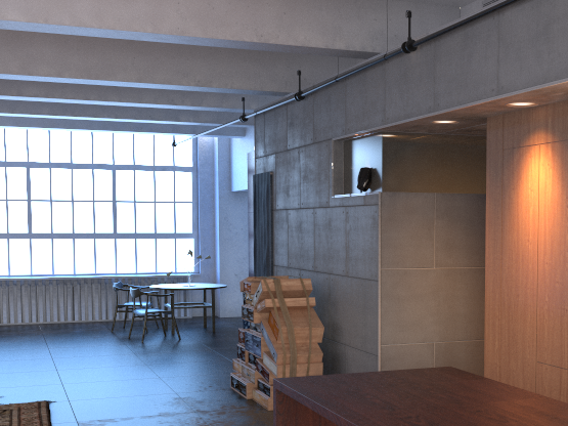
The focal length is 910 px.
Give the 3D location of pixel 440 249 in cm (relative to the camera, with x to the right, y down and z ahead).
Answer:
(146, 33, 839)

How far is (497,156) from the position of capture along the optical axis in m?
7.13

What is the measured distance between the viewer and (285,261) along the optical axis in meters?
11.1

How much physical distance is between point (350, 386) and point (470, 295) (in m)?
3.87

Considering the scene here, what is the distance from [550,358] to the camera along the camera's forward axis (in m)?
6.34

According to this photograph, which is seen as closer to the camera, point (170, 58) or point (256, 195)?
point (170, 58)

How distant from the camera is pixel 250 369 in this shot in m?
9.66

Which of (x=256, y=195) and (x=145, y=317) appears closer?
(x=256, y=195)

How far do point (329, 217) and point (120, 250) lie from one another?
31.1 ft

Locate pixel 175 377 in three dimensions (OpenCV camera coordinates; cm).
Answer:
(-131, 199, 1111)

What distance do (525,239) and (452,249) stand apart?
1.75m

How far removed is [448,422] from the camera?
3.92 meters

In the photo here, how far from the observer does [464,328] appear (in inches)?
333

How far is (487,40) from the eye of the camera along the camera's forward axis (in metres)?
6.34

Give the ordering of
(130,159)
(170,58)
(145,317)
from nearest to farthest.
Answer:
1. (170,58)
2. (145,317)
3. (130,159)

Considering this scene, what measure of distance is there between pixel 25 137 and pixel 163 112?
13.6ft

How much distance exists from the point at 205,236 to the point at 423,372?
13.5 meters

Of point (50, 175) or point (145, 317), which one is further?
point (50, 175)

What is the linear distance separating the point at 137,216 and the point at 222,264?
6.16ft

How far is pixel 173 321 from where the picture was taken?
14.8m

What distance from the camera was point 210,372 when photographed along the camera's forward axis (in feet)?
37.6

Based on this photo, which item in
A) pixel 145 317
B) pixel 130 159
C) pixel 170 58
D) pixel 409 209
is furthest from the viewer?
pixel 130 159

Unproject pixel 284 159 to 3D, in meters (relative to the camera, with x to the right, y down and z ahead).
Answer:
(0.01, -0.64, 11.12)
